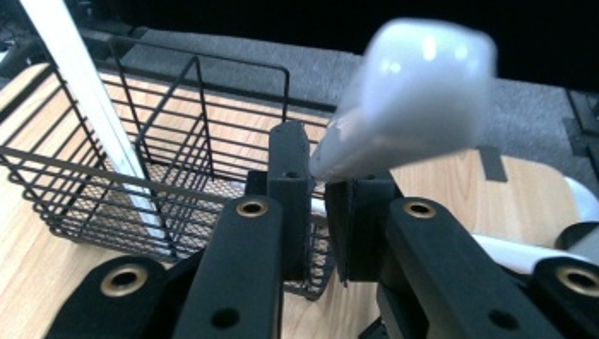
lens-to-spot at <47, 278> distance (cm):
27.5
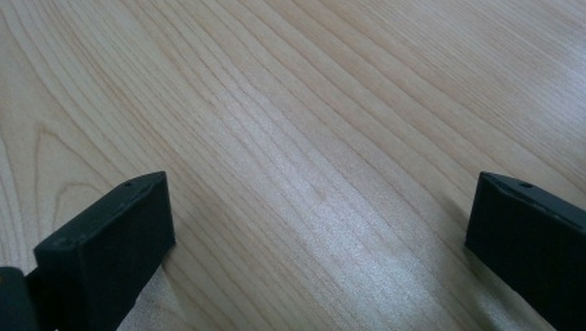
lens-to-spot at <436, 257> distance (cm):
9.4
